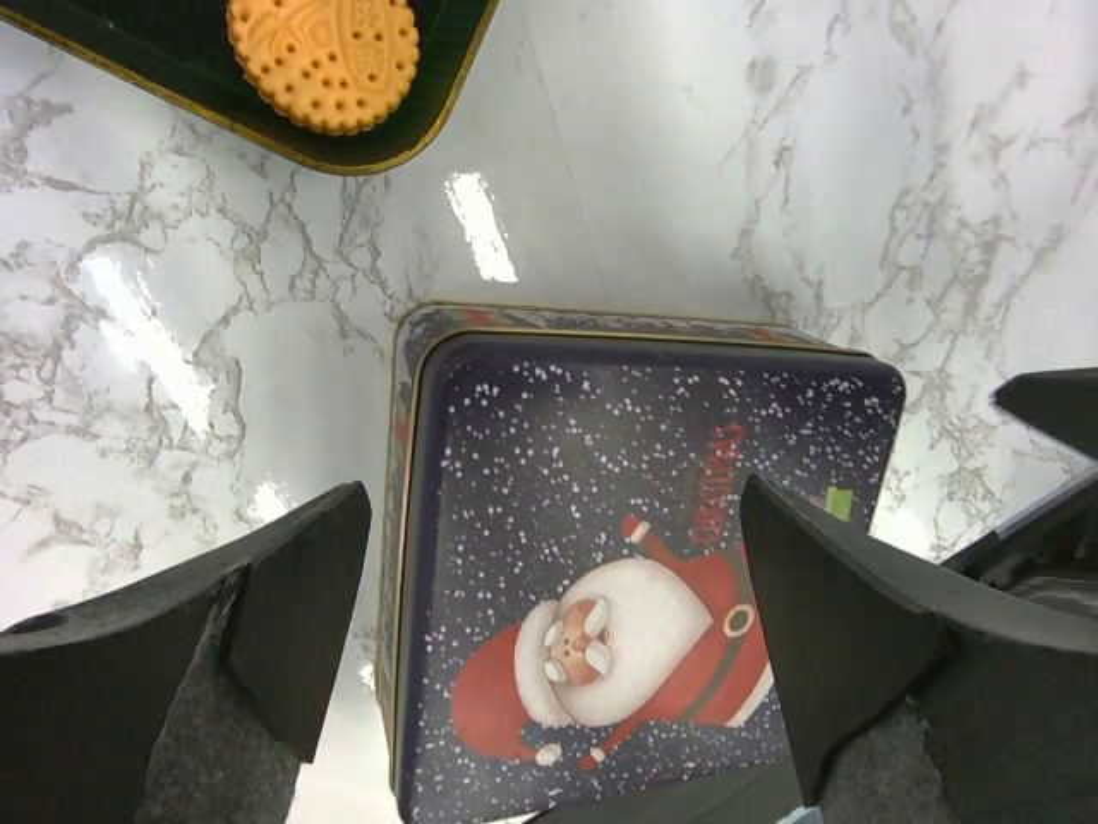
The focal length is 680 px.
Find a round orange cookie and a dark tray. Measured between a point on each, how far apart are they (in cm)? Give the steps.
Round orange cookie: at (330, 60), depth ≈ 17.8 cm
Dark tray: at (168, 47), depth ≈ 17.2 cm
Difference in the image plane ≈ 4.0 cm
Depth difference = 17.8 - 17.2 = 0.6 cm
Total distance = √(difference in the image plane² + depth difference²) = √(4.0² + 0.6²) = 4.0 cm
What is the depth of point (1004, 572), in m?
0.390
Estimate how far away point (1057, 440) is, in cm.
22.5
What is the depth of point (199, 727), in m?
0.080
